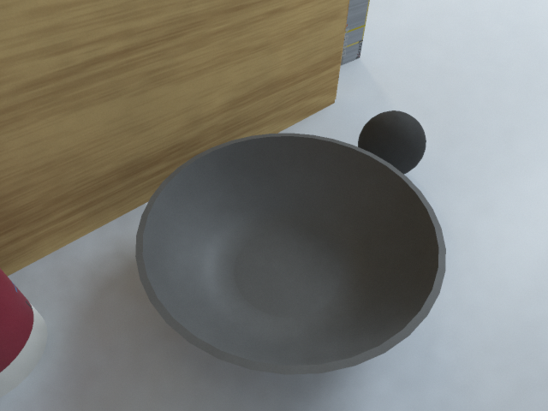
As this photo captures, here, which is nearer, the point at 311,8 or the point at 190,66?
the point at 190,66

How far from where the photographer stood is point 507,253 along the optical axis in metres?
0.22

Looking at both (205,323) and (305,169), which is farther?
(305,169)

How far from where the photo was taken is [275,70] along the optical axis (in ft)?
0.85

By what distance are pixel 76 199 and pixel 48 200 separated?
0.01 metres

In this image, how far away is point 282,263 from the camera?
8.21 inches

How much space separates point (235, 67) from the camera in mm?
234

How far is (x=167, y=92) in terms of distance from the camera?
0.21 meters

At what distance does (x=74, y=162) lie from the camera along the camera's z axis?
7.72 inches

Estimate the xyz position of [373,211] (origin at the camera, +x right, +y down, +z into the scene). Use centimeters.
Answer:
(5.5, 0.4, 21.3)

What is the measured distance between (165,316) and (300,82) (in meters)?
0.20

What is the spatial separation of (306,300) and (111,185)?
4.96 inches

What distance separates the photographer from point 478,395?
16.7 centimetres

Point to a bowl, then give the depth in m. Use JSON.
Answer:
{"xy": [290, 253], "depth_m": 0.213}

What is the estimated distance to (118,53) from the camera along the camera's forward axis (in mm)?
182

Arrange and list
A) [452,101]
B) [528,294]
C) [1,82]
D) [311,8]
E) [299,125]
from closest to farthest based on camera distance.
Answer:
[1,82] < [528,294] < [311,8] < [299,125] < [452,101]

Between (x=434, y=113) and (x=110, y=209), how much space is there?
258 millimetres

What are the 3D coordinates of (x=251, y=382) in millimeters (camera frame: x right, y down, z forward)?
(-10, 77, 169)
